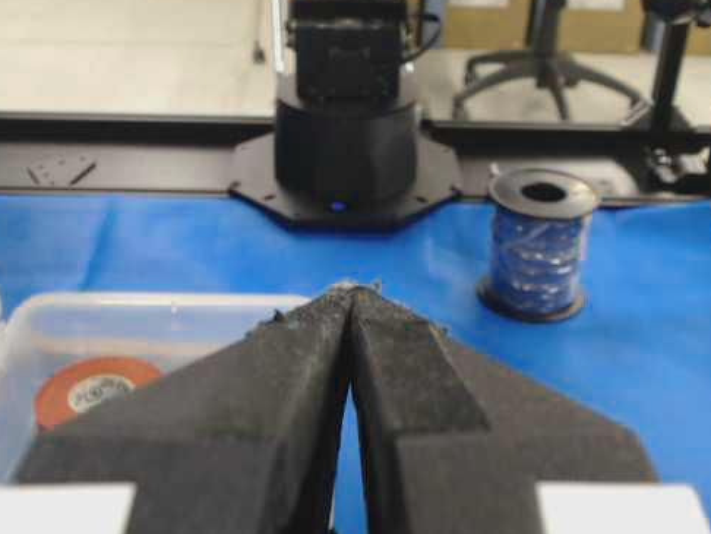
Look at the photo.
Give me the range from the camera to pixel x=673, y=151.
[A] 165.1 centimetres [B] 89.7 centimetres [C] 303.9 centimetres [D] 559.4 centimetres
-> [B]
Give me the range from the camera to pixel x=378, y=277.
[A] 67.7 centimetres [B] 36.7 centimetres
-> [A]
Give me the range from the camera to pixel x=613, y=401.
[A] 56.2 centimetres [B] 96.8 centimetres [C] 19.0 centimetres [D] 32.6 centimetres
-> [A]
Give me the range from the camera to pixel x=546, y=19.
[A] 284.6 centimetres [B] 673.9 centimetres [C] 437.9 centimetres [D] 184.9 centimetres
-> [A]
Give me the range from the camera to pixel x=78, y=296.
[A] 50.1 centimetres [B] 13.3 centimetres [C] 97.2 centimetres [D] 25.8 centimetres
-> [A]
